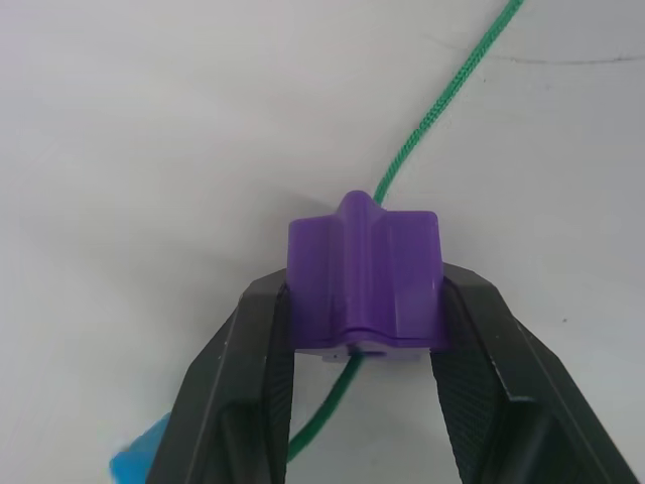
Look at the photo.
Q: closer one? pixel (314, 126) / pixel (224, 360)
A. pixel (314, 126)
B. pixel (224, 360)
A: B. pixel (224, 360)
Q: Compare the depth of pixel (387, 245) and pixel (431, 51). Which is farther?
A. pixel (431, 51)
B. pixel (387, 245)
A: A. pixel (431, 51)
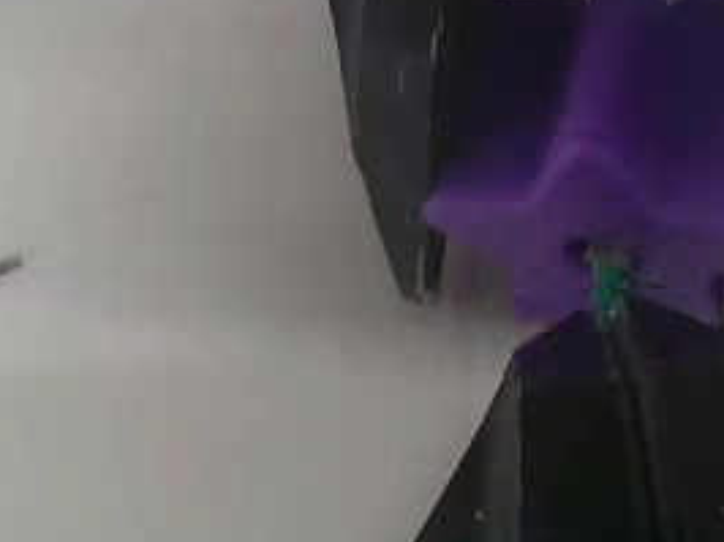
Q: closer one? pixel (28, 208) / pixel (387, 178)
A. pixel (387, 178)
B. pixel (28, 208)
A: A. pixel (387, 178)
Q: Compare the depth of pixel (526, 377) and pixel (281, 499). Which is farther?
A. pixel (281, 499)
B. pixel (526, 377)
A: A. pixel (281, 499)
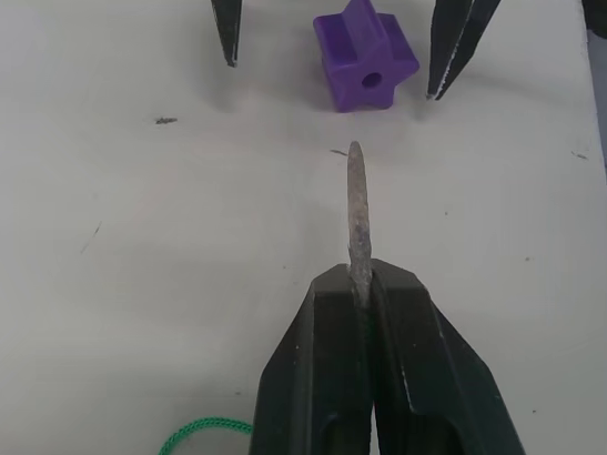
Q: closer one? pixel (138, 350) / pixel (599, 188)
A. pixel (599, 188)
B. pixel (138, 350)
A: B. pixel (138, 350)
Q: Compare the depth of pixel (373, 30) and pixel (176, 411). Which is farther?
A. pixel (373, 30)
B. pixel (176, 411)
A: A. pixel (373, 30)
